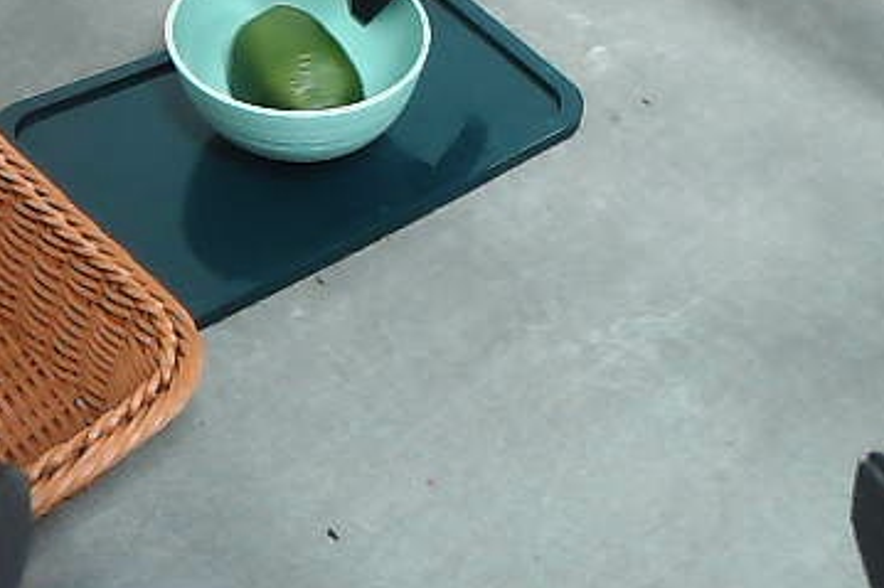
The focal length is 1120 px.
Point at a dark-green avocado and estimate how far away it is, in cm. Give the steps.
Pixel: (289, 62)
Endpoints: (230, 57), (348, 57)
Span in the image = 348 - 230 = 118 px
Actual span: about 5.8 cm
Distance = focal length * actual span / span in the image = 1120 * 5.8 / 118 = 55.1 cm
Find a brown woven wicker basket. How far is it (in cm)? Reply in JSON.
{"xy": [30, 350], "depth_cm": 44.7}
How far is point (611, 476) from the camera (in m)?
0.445
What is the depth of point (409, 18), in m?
0.547
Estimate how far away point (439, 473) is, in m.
0.439
